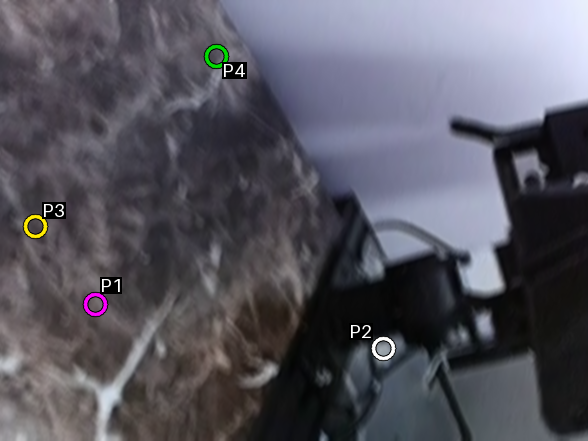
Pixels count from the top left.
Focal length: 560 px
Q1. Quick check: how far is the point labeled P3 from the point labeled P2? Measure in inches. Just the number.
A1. 17.5

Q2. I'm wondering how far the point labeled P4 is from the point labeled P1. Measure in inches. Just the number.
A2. 12.4

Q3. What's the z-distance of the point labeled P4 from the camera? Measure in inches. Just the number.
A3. 21.3

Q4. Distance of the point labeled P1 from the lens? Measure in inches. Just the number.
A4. 12.2

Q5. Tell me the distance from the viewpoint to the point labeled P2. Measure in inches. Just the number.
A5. 24.8

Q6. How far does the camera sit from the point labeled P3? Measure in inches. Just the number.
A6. 11.4

